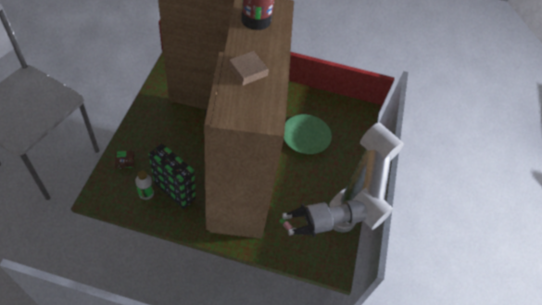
Relative to the camera, is the bottle at [144, 185] farther off than the plate at [307, 133]? Write 1 for yes and 0 for no. 0
Is the box at [248, 68] at less than 2.3 m from the camera? Write 1 for yes and 0 for no. 1
Is it more than 0.9 m from the camera to the spot at pixel [198, 130]? Write 1 for yes and 0 for no. 1
How far from the camera would you say the spot at pixel [369, 155] is? [metres] 1.31 m
please estimate depth for the spot at pixel [435, 204]
[metres] 2.72 m
Okay, the spot at pixel [119, 158] versus the spot at pixel [208, 262]: which one's closer to the camera? the spot at pixel [119, 158]
does the camera sit more than 3 m from the spot at pixel [211, 113]
Write 1 for yes and 0 for no. 0
